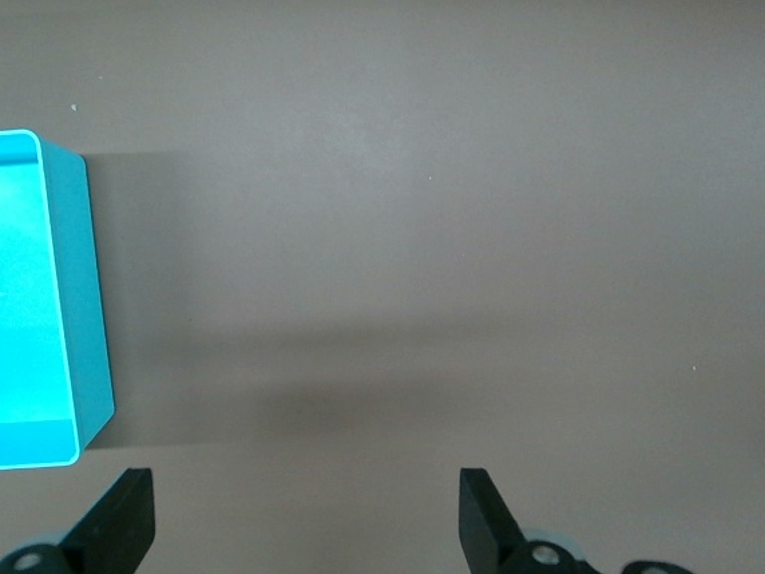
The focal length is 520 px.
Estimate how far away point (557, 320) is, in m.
0.582
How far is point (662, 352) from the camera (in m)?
0.586
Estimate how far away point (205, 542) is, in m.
0.621
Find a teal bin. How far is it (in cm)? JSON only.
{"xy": [8, 352], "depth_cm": 59.0}
